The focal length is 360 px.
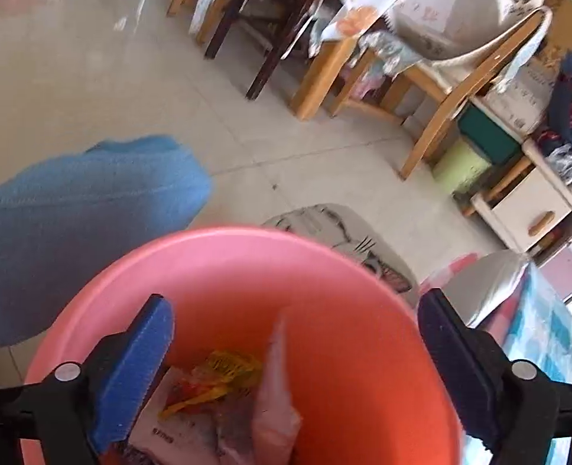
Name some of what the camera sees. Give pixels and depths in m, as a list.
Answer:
- bin (360, 282): 0.221 m

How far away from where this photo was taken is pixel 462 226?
142.3 centimetres

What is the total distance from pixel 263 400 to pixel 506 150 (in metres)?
1.523

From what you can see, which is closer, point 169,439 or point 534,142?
point 169,439

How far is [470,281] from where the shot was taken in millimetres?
388

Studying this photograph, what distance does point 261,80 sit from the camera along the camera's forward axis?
4.050 ft

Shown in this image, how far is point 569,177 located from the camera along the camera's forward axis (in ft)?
3.587

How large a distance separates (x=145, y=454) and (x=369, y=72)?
149.1 cm

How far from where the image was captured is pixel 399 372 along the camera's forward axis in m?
0.210

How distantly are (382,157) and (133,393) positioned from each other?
4.942ft

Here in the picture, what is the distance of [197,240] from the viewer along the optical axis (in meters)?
0.185

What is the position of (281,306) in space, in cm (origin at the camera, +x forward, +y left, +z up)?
(23.5, 0.3, -4.9)

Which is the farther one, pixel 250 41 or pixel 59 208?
pixel 250 41

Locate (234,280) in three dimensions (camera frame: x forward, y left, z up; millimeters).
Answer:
(216, 31, -29)

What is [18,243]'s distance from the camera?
178mm

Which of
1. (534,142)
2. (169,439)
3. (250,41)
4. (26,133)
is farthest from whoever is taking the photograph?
(250,41)

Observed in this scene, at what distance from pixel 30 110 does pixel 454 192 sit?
1.696m

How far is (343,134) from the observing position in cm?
144.2
